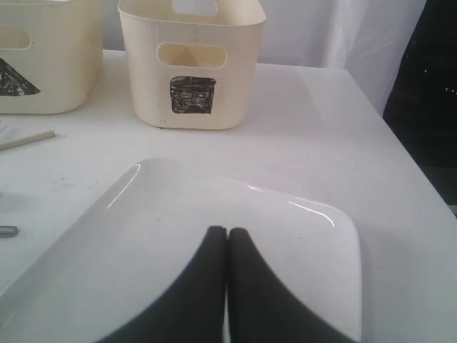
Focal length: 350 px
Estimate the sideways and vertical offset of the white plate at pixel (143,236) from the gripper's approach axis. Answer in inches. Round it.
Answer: Left by 3 inches; down by 4 inches.
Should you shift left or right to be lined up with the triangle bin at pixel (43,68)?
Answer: Left.
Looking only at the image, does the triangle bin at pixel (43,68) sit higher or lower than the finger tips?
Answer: Higher.
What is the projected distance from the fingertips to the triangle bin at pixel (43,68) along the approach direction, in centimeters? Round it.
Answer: 36 centimeters.
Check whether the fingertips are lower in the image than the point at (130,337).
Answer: No.
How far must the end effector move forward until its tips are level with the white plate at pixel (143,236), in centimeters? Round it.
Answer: 18 centimeters.
